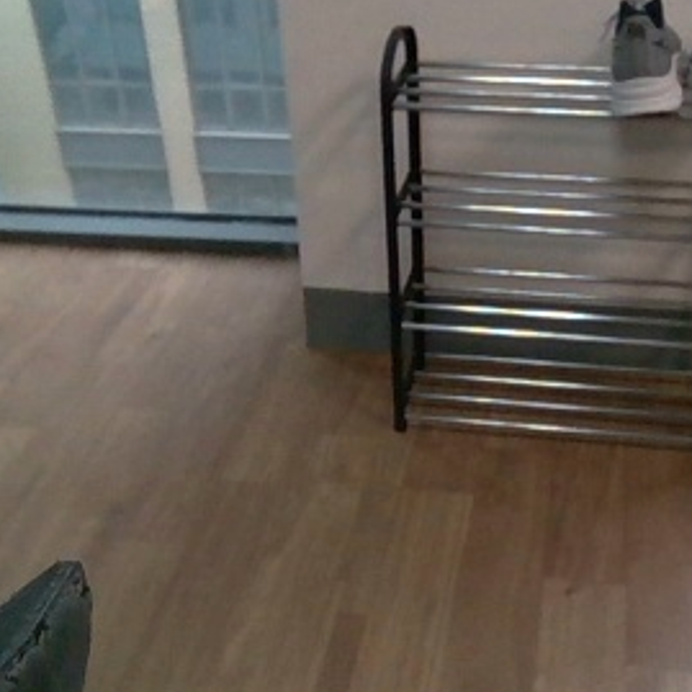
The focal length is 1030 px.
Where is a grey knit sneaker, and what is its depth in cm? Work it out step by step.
Pixel: (646, 50)
Edge pixels: (646, 1), (646, 111)
Span in the image = 111 - 1 = 110 px
Physical span ≈ 13.4 cm
Distance = focal length × physical span / span in the image = 1030 × 13.4 / 110 = 125.5 cm
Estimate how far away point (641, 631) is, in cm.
110.6
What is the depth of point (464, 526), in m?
1.246
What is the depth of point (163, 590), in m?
1.158
